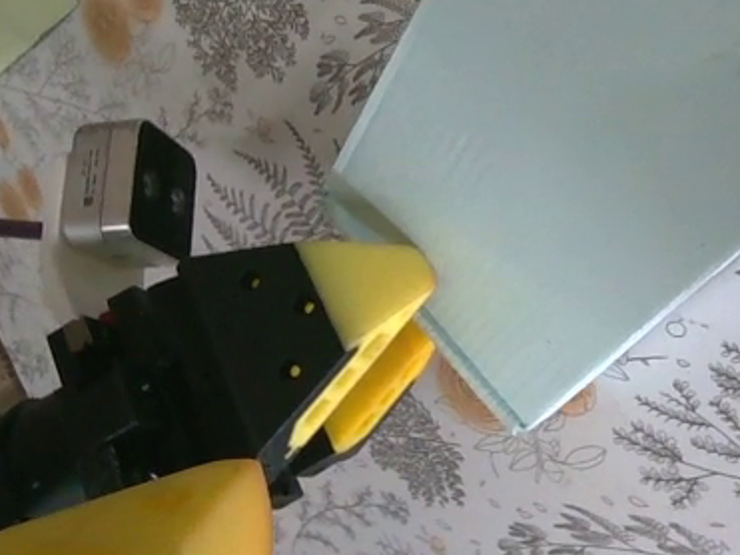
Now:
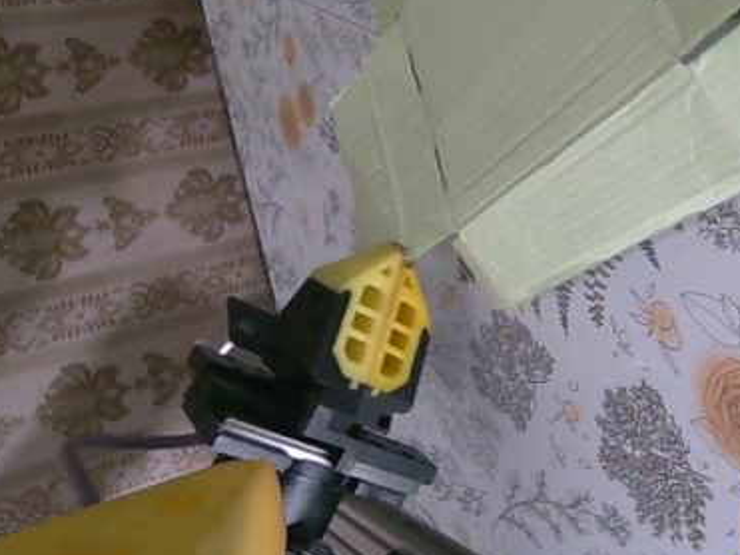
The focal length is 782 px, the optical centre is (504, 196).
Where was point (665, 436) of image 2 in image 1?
[417, 419]
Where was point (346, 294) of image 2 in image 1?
moved
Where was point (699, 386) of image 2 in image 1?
[435, 371]
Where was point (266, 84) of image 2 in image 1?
out of view
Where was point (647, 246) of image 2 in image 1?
hidden
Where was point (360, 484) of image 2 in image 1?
hidden
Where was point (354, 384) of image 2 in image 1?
moved
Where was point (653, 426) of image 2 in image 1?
[407, 414]
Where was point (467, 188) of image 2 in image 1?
moved
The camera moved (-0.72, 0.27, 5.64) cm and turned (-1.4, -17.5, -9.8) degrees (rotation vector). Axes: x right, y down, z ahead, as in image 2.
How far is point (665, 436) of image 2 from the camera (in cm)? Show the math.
In image 1: (417, 419)
Lens distortion: small
Without the rotation = (417, 419) rotated by (1.4, 17.5, 9.8) degrees = (621, 402)
Parallax in x = 621 - 665 = -44 px
Pixels from centre = 621 - 504 = 117 px
Depth = (focal length × move right - pixels from centre × move ahead) / parallax = (782 × (-0.72) - 117 × 5.64) / (-44) = (-563.04 - 659.88) / (-44) = -1222.92 / (-44) = 27.8 cm
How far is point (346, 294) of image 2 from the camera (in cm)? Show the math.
In image 1: it moved, so can't triangulate
Estimated depth ≈ 32.2 cm
